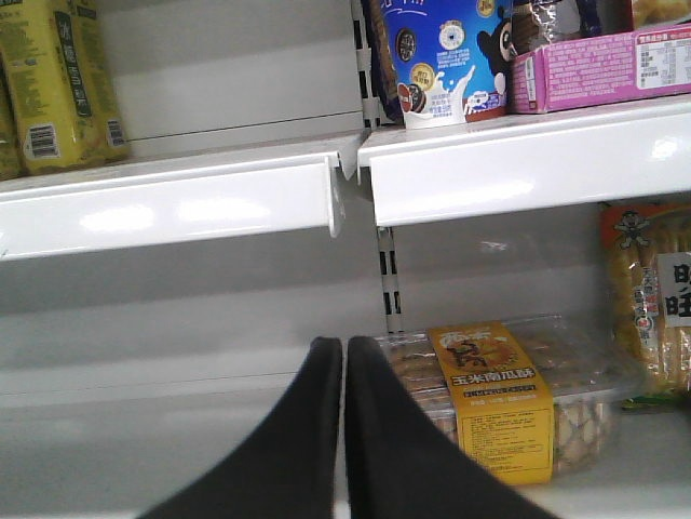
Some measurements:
Prompt: Please, the length of the yellow label located at <497, 399>? Use cm.
Response: 15cm

Prompt: Before I do anything, I need to know how wide the yellow label located at <497, 399> is. Use cm.
Response: 7cm

Prompt: Which is further into the scene, the yellow label located at <497, 399> or the pink box located at <606, 71>?
Response: The yellow label

